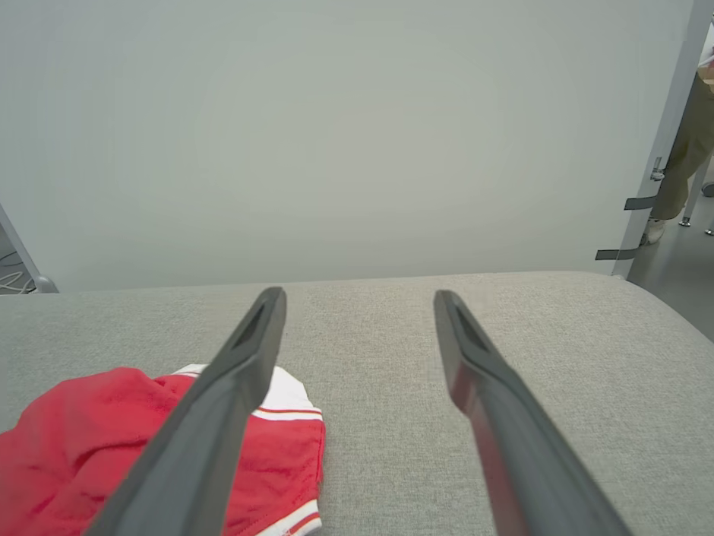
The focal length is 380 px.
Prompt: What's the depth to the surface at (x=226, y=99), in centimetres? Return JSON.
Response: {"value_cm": 56.7}

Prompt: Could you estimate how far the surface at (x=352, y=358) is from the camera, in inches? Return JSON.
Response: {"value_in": 13.8}

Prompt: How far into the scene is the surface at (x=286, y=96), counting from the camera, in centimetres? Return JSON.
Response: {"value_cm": 55.7}

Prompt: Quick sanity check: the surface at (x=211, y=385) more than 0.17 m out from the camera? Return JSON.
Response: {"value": false}

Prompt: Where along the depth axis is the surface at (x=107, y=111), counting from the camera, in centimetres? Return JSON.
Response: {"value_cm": 58.9}

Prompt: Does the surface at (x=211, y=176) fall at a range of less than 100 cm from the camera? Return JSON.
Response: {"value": true}

